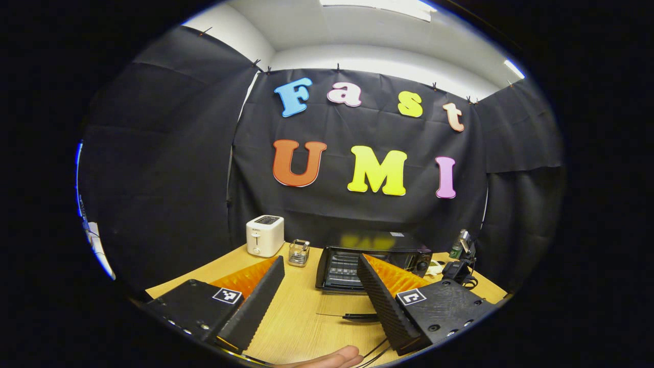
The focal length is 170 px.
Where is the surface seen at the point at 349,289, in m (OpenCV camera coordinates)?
(0.075, 0.339, 0.395)

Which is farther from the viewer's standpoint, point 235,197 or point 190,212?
point 235,197

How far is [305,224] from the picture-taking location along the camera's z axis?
0.859 meters

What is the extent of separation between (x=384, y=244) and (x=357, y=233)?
120 millimetres

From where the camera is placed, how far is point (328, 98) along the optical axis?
88.7 cm

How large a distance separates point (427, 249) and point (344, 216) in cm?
51.0

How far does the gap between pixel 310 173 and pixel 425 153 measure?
705 millimetres

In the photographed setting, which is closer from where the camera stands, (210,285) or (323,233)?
(210,285)

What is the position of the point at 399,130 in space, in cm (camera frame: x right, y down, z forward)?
(44.8, -39.7, 85.0)

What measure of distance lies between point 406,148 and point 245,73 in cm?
116.0

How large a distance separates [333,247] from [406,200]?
0.609 meters

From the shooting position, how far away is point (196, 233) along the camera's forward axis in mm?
632

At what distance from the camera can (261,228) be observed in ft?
1.814

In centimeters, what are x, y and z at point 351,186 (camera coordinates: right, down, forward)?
(14.0, -0.9, 84.9)

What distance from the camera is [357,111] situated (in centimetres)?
86.7

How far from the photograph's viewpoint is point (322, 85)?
0.885 meters

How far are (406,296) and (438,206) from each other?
96.8 centimetres

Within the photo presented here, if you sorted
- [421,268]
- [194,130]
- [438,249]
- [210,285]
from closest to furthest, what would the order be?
1. [210,285]
2. [421,268]
3. [194,130]
4. [438,249]

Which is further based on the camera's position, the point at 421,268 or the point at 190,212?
the point at 190,212

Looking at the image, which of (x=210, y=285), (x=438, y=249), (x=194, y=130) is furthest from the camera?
(x=438, y=249)

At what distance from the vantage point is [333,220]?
0.846 metres

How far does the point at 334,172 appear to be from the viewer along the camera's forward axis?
2.820 ft

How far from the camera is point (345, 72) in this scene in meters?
0.878
